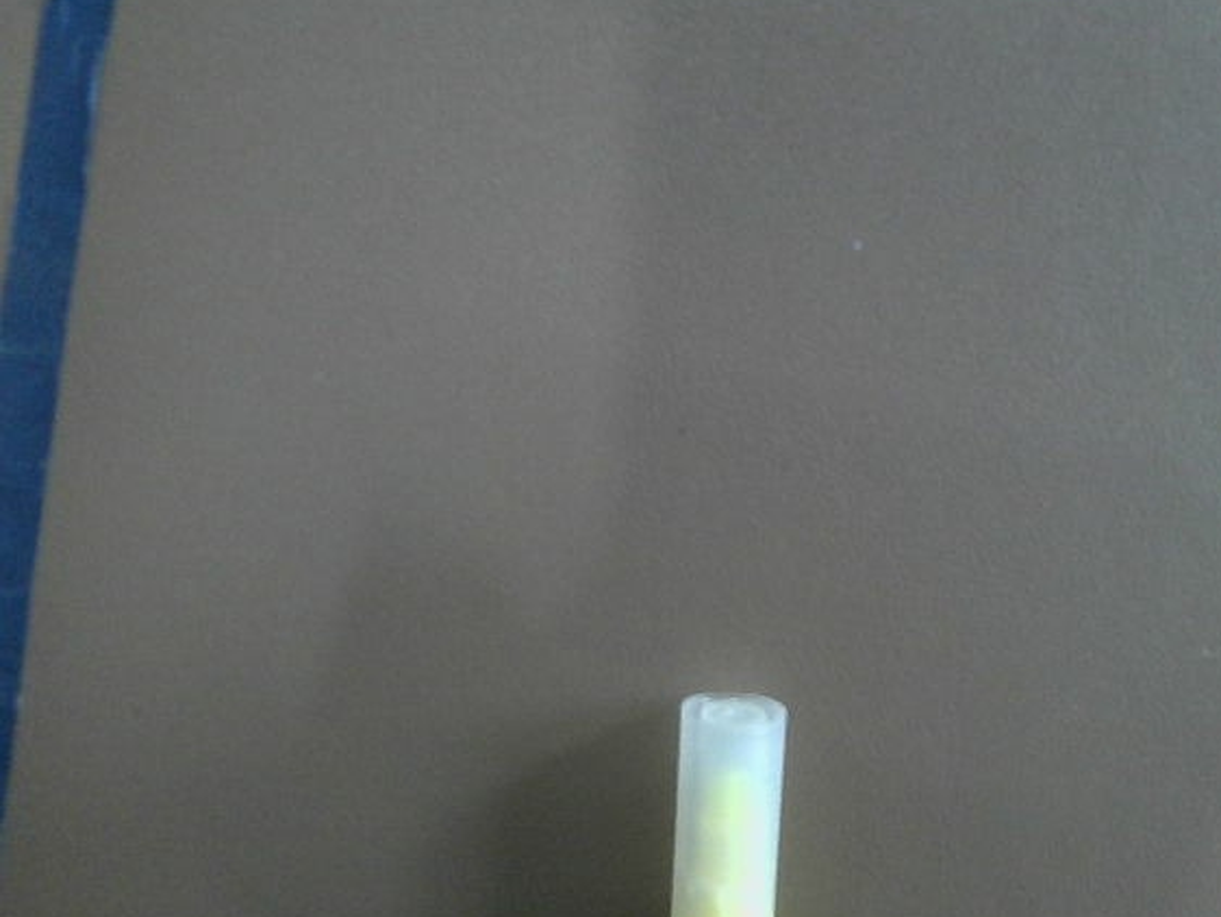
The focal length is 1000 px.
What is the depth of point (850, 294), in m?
0.151
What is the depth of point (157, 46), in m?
0.144
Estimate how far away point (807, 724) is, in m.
0.156
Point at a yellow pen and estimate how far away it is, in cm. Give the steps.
Location: (731, 731)
Opposite edges: (677, 835), (777, 840)
Size in pixels = √((777 - 677)² + (840 - 835)²) = 100 px
Real size ≈ 1.5 cm
Distance = focal length · real size / size in pixels = 1000 · 1.5 / 100 = 15.0 cm
